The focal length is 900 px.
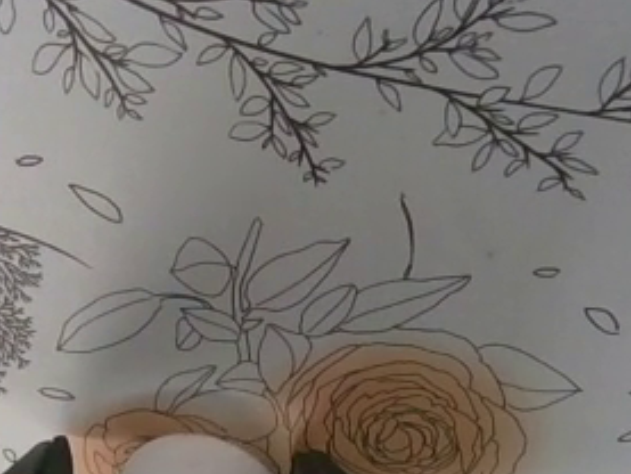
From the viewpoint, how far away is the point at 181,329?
137 millimetres

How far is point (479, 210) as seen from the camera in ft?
0.405

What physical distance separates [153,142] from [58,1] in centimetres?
2.2

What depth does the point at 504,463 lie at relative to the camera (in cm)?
14.3

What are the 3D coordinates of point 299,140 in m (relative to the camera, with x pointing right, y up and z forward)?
(-0.002, 0.012, 0.121)

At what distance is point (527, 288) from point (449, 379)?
0.019 m

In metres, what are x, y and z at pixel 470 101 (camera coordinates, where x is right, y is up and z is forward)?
(0.019, 0.016, 0.117)

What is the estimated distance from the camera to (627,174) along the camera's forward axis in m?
0.120

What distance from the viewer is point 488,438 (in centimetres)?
14.1

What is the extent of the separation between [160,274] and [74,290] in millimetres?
15

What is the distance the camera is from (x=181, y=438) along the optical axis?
14.3 cm

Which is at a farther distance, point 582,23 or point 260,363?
point 260,363

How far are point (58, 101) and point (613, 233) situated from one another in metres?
0.076

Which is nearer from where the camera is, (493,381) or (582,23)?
(582,23)

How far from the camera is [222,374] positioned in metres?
0.140

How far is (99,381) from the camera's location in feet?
0.470

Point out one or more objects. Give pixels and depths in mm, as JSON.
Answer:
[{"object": "floral table", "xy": [550, 80], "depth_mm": 115}]

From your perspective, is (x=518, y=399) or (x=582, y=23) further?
(x=518, y=399)
